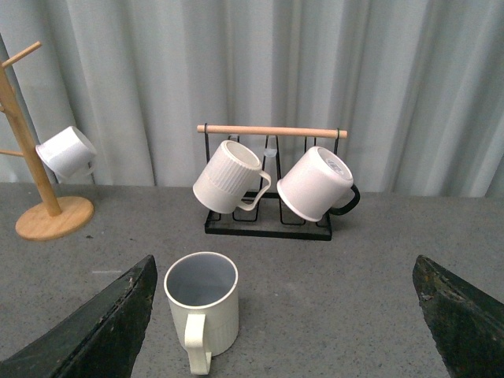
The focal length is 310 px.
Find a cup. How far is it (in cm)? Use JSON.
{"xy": [201, 279], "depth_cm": 39.7}
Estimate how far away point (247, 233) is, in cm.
55.5
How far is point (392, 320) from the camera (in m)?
0.407
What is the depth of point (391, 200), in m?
0.666
